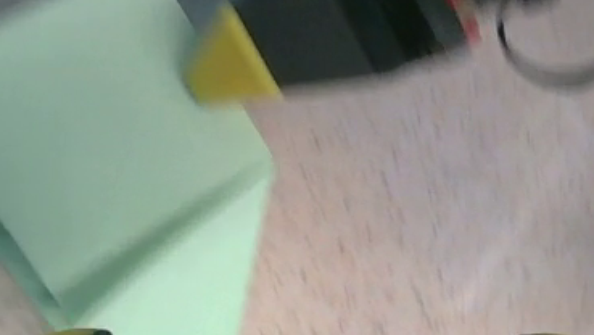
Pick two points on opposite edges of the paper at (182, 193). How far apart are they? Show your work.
True span ≈ 9.6 cm
Edge pixels: (44, 286), (263, 140)
Span in the image = √((263 − 44)² + (286 − 140)²) = 263 px
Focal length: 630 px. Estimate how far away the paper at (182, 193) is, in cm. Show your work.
Distance from the camera = focal length × true span ÷ span in the image = 630 × 9.6 ÷ 263 = 23.0 cm
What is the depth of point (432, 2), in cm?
19.3
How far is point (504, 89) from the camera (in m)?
0.401
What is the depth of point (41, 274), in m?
0.224
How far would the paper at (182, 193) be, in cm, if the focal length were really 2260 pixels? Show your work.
Distance from the camera = focal length × true span ÷ span in the image = 2260 × 9.6 ÷ 263 = 82.5 cm
